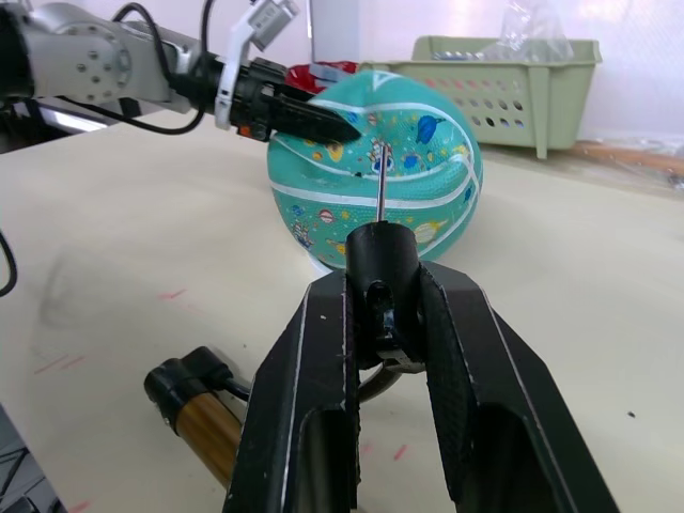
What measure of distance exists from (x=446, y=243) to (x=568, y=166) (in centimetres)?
33.9

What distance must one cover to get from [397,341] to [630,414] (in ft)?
0.807

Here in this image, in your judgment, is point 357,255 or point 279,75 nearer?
point 357,255

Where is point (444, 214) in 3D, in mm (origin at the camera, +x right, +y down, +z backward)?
(68, -24, -275)

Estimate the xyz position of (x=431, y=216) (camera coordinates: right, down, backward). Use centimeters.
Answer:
(5.9, -2.2, -27.3)

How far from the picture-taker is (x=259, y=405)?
0.062 metres

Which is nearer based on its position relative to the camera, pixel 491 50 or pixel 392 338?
pixel 392 338

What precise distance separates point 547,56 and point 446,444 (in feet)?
1.946

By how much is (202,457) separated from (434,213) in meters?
0.198

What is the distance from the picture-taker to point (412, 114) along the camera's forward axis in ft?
0.962

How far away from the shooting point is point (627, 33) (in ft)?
2.109

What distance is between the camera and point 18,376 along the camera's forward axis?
283 millimetres

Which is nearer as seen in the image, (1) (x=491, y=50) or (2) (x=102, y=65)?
(2) (x=102, y=65)

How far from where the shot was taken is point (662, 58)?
2.065ft

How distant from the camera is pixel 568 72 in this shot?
1.570 ft

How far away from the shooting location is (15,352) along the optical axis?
0.988 ft

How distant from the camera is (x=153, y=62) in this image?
0.314 metres
